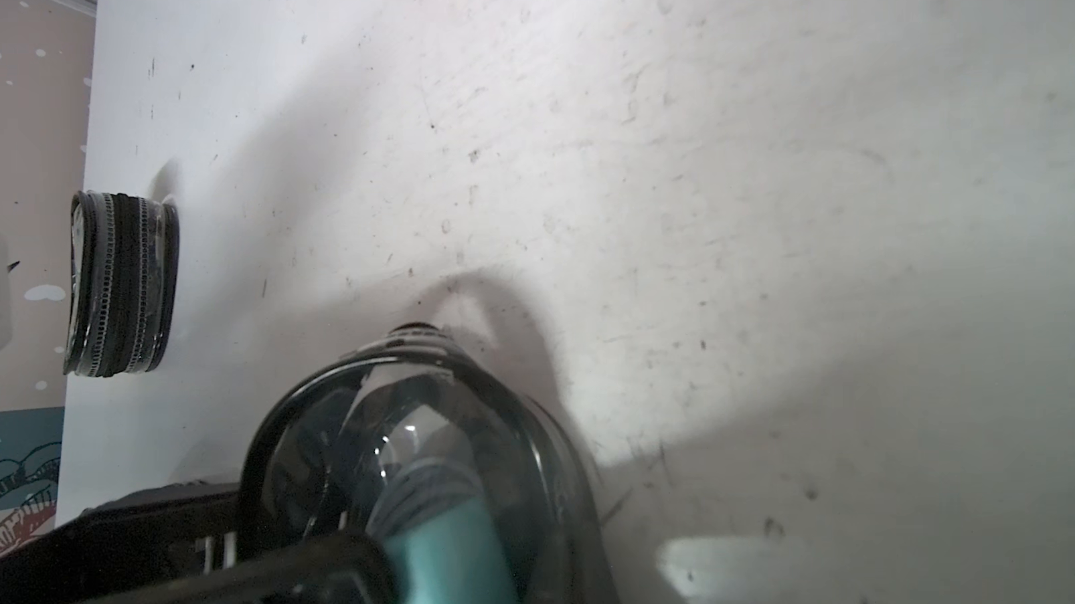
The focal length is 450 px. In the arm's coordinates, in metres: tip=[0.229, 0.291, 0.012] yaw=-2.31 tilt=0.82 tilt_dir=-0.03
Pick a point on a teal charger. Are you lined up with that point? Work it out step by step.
Teal charger: at (450, 588)
Where the gripper would land, going straight down: (589, 537)
Gap right in the picture ≈ -0.011 m
Gap up in the picture ≈ -0.002 m
Picture right, in the arm's axes = (cos(yaw), sin(yaw)) = (cos(-2.31), sin(-2.31)) = (-0.674, -0.739)
Picture up, in the arm's axes = (-sin(yaw), cos(yaw)) = (0.739, -0.674)
Move = gap right · picture right + gap up · picture up = -0.011 · (-0.674, -0.739) + (-0.002) · (0.739, -0.674) = (0.006, 0.009) m
Goal = tip + move = (0.229, 0.291) + (0.006, 0.009) = (0.235, 0.300) m
Distance to move = √(0.006² + 0.009²) = 0.011 m
Lined up (within 0.02 m)? 0.011 < 0.02, so yes
